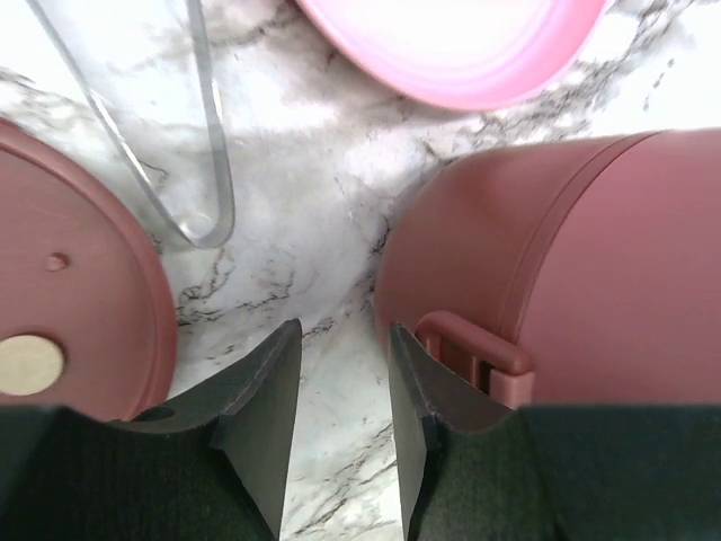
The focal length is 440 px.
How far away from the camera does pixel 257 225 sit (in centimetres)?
18.4

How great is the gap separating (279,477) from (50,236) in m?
0.109

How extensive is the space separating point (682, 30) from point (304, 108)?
282 millimetres

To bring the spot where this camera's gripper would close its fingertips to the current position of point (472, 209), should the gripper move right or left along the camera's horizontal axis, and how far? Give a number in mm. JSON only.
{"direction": "right", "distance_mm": 44}

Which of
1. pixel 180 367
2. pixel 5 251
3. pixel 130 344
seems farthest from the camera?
pixel 180 367

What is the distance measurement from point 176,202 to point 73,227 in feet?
0.116

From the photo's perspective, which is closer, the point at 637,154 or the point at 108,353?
the point at 637,154

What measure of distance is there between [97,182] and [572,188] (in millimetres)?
145

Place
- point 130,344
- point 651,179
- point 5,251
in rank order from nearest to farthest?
point 651,179, point 5,251, point 130,344

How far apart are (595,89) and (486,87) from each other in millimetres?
99

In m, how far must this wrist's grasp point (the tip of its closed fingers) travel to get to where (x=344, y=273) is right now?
0.062

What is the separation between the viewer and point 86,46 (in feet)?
0.477

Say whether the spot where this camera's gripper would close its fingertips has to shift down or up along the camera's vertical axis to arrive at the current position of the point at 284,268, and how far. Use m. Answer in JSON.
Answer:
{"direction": "up", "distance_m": 0.022}

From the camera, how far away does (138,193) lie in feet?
0.526

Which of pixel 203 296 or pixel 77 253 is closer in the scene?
pixel 77 253

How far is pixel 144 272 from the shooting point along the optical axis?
0.495ft

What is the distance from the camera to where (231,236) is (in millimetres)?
180

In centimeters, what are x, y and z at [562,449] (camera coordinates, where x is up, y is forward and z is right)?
(-1.3, 3.2, 1.4)

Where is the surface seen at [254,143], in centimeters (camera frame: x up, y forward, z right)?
(5.3, 17.7, -4.4)

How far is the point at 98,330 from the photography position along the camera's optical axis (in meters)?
0.155

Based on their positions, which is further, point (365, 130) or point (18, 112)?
point (365, 130)

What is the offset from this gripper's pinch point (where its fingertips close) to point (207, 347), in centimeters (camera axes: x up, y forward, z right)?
(-1.1, 3.5, -5.9)

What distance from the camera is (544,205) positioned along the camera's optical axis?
126mm

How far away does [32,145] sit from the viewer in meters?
0.131

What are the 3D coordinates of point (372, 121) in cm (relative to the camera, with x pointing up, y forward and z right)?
(7.0, 20.0, 0.4)

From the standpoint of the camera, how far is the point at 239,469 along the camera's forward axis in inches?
2.98

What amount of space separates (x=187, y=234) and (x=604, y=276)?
0.144 m
